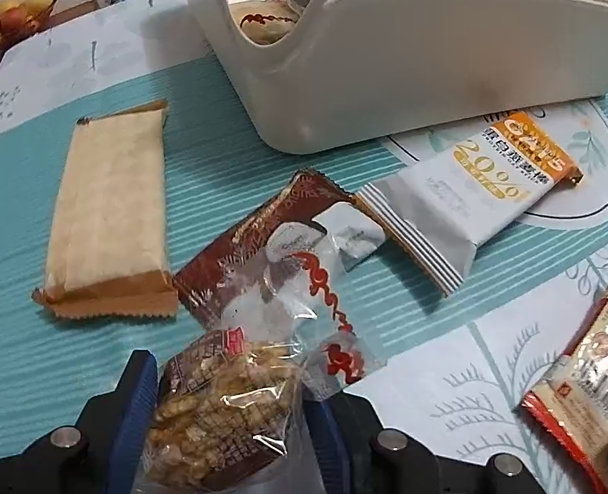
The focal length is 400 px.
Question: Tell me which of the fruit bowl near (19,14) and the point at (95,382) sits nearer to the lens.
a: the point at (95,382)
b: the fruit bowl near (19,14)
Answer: a

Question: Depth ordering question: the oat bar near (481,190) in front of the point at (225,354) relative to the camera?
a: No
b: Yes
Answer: a

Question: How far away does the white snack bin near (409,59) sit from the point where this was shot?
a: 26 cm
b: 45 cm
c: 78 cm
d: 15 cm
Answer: d

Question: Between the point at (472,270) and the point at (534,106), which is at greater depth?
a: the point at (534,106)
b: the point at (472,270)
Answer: a

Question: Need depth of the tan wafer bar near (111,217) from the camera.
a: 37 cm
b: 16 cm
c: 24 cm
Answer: b

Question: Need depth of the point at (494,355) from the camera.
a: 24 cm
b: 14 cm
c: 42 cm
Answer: b

